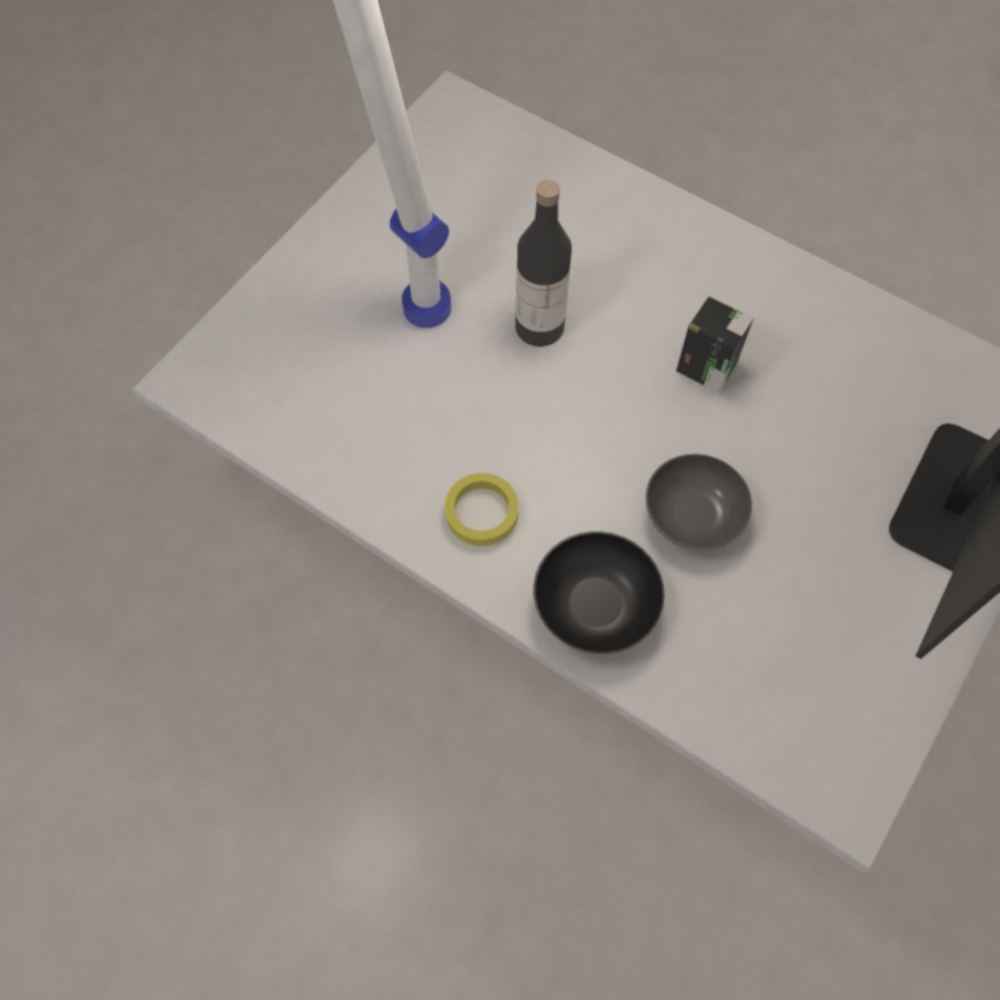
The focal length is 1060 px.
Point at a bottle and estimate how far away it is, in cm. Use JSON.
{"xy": [543, 272], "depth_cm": 145.1}
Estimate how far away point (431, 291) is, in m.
1.57
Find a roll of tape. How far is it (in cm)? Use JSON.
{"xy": [475, 484], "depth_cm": 149.0}
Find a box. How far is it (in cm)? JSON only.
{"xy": [713, 344], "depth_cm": 148.8}
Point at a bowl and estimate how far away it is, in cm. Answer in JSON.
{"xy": [598, 592], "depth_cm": 143.2}
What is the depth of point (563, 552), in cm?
143.0
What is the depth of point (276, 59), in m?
2.78
